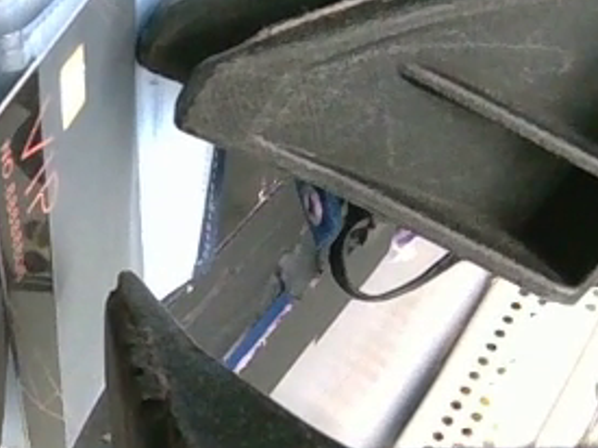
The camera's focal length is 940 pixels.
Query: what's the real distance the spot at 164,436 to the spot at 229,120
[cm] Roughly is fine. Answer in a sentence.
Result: The direct distance between the spot at 164,436 and the spot at 229,120 works out to 7 cm.
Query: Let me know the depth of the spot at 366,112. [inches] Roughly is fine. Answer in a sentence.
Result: The z-distance from the camera to the spot at 366,112 is 6 in.
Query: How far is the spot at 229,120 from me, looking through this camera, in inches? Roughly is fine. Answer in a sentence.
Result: In camera coordinates, the spot at 229,120 has a depth of 6 in.
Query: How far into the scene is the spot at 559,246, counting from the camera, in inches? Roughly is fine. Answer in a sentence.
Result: The spot at 559,246 sits 7 in from the camera.
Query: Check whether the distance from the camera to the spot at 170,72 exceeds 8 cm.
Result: yes
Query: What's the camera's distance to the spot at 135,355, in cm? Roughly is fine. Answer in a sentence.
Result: The distance between the lens and the spot at 135,355 is 10 cm.
